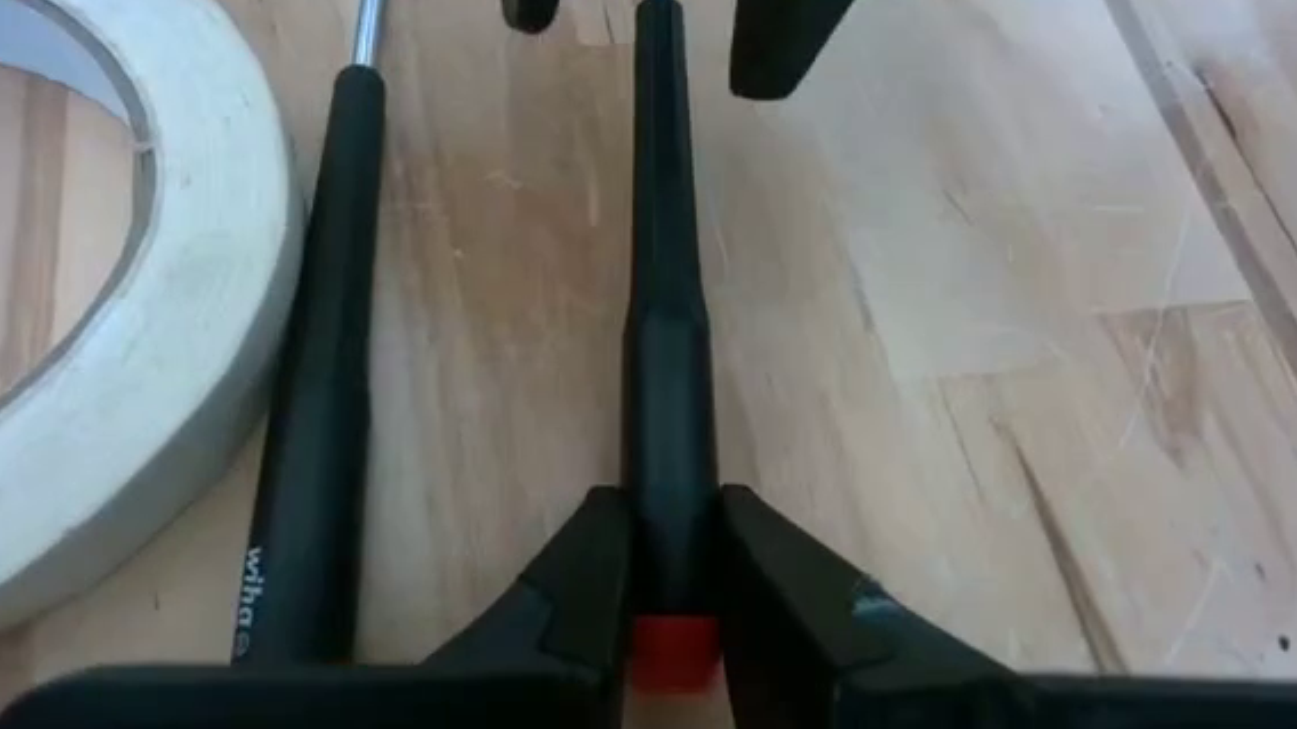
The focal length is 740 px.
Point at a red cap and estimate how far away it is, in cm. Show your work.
Location: (674, 641)
Edge pixels: (675, 615), (675, 693)
Apparent size = 693 - 615 = 78 px
True size ≈ 1.0 cm
Distance = focal length × true size / apparent size = 740 × 1.0 / 78 = 9.5 cm
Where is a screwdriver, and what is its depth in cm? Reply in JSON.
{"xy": [304, 549], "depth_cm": 9.1}
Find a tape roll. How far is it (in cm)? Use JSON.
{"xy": [10, 510], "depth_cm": 7.9}
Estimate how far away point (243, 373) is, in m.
0.094
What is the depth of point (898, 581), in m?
0.117
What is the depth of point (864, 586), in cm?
7.3
